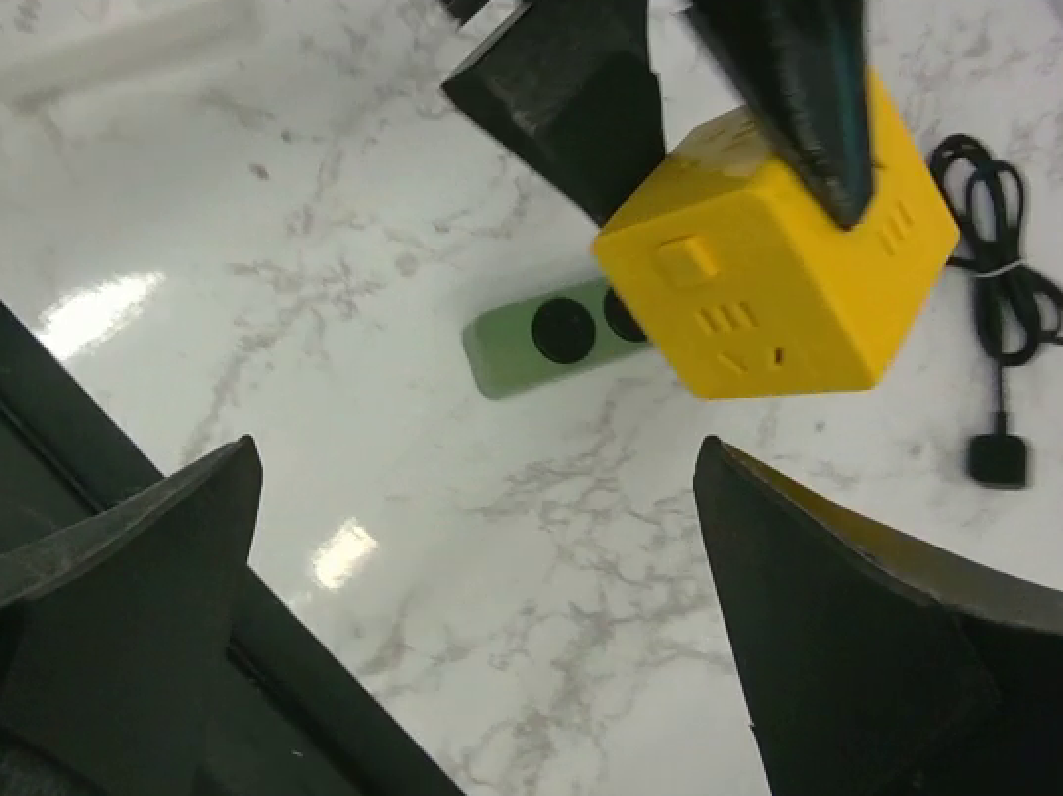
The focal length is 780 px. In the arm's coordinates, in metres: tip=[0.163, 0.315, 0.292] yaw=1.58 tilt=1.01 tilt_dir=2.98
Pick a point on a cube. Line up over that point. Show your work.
Cube: pixel (778, 262)
Going straight down, the gripper lands at: (342, 453)
Error right in the picture ~ 0.070 m
Error up in the picture ~ 0.043 m
Picture right, in the arm's axes = (cos(yaw), sin(yaw)) = (cos(1.58), sin(1.58)) = (-0.009, 1.000)
Picture up, in the arm's axes = (-sin(yaw), cos(yaw)) = (-1.000, -0.009)
Move = error right * picture right + error up * picture up = 0.070 * (-0.009, 1.000) + 0.043 * (-1.000, -0.009) = (-0.044, 0.070) m
New position = tip + move = (0.163, 0.315) + (-0.044, 0.070) = (0.119, 0.385) m
Length of the move = sqrt((-0.044)**2 + 0.070**2) = 0.083 m
Already lined up (within 0.02 m)? 0.083 >= 0.02, so no
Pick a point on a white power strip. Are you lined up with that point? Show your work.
White power strip: pixel (101, 4)
Going straight down, the gripper lands at: (342, 453)
Error right in the picture ~ -0.121 m
Error up in the picture ~ 0.211 m
Picture right, in the arm's axes = (cos(yaw), sin(yaw)) = (cos(1.58), sin(1.58)) = (-0.009, 1.000)
Picture up, in the arm's axes = (-sin(yaw), cos(yaw)) = (-1.000, -0.009)
Move = error right * picture right + error up * picture up = -0.121 * (-0.009, 1.000) + 0.211 * (-1.000, -0.009) = (-0.210, -0.123) m
New position = tip + move = (0.163, 0.315) + (-0.210, -0.123) = (-0.047, 0.192) m
Length of the move = sqrt((-0.210)**2 + (-0.123)**2) = 0.243 m
Lined up (within 0.02 m)? 0.243 >= 0.02, so no
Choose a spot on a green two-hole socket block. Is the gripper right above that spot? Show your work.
Green two-hole socket block: pixel (547, 337)
Going straight down, the gripper lands at: (342, 453)
Error right in the picture ~ 0.106 m
Error up in the picture ~ 0.062 m
Picture right, in the arm's axes = (cos(yaw), sin(yaw)) = (cos(1.58), sin(1.58)) = (-0.009, 1.000)
Picture up, in the arm's axes = (-sin(yaw), cos(yaw)) = (-1.000, -0.009)
Move = error right * picture right + error up * picture up = 0.106 * (-0.009, 1.000) + 0.062 * (-1.000, -0.009) = (-0.063, 0.105) m
New position = tip + move = (0.163, 0.315) + (-0.063, 0.105) = (0.100, 0.420) m
Length of the move = sqrt((-0.063)**2 + 0.105**2) = 0.122 m
Lined up (within 0.02 m)? 0.122 >= 0.02, so no
